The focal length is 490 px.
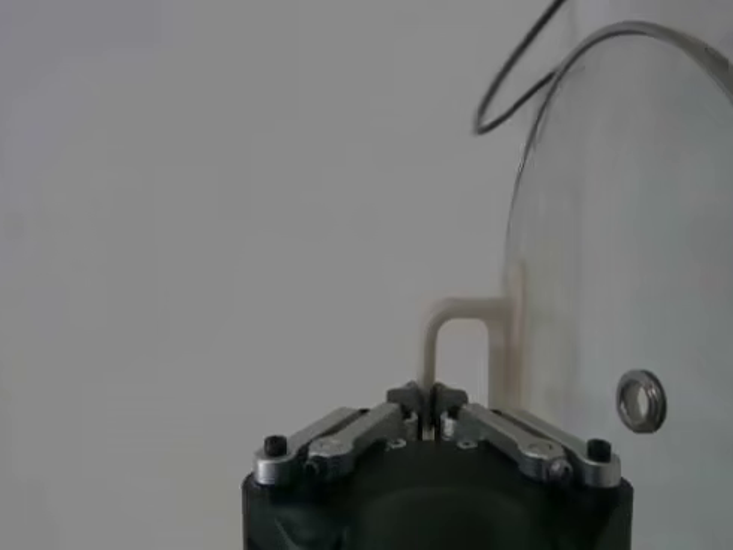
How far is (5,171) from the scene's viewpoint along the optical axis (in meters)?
0.554

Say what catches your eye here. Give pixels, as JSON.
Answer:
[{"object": "lid", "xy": [693, 286]}]

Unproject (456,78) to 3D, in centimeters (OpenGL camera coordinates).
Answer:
(9.2, 20.1, -50.0)

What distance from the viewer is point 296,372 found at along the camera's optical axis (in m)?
0.534

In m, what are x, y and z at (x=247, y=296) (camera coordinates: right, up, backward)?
(-0.127, -0.023, -0.534)

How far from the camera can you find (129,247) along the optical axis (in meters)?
0.544

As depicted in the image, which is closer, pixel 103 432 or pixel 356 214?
pixel 356 214

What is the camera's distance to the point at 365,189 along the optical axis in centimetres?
51.5

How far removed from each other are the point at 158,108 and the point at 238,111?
8.4 centimetres

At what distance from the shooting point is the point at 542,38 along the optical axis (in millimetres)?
489

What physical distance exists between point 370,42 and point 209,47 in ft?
0.549

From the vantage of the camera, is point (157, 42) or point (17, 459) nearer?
point (157, 42)

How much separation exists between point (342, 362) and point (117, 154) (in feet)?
1.072

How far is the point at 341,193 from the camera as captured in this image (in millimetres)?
518

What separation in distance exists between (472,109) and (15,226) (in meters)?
0.508

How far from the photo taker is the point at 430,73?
0.502 meters

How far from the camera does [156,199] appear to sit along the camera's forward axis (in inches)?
21.15
